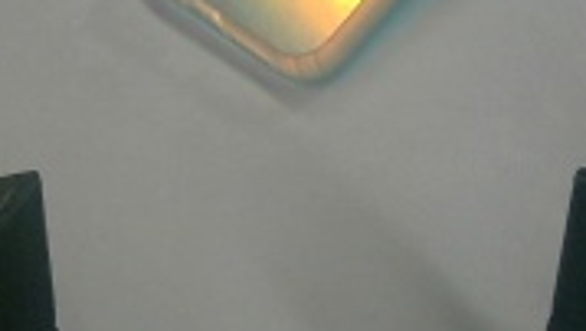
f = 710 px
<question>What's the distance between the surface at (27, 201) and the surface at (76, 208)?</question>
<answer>About 8.5 centimeters.</answer>
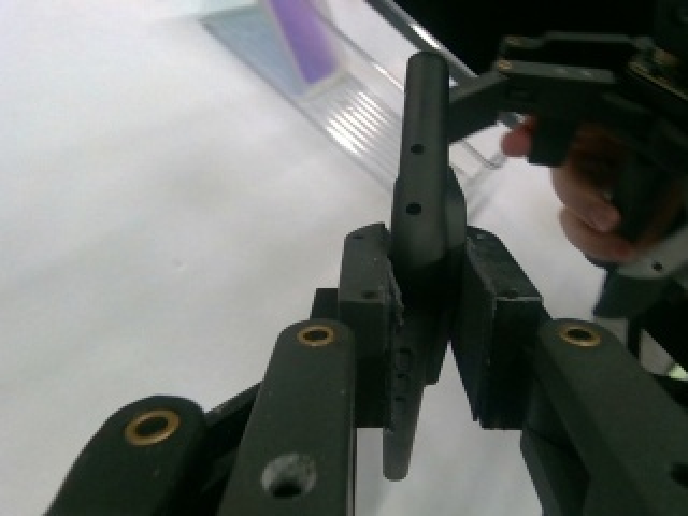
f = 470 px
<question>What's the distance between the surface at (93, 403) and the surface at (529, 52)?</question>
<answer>About 25.0 centimeters.</answer>
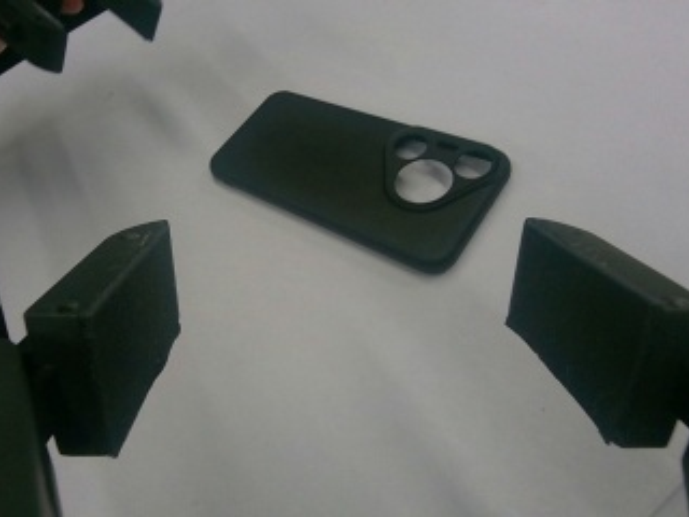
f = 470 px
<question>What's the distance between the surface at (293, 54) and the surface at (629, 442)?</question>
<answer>About 33.1 centimeters.</answer>
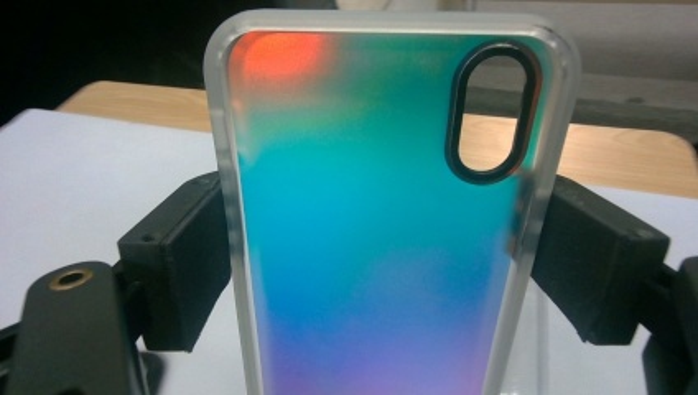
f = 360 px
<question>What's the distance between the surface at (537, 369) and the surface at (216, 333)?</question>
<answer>About 21.7 centimeters.</answer>
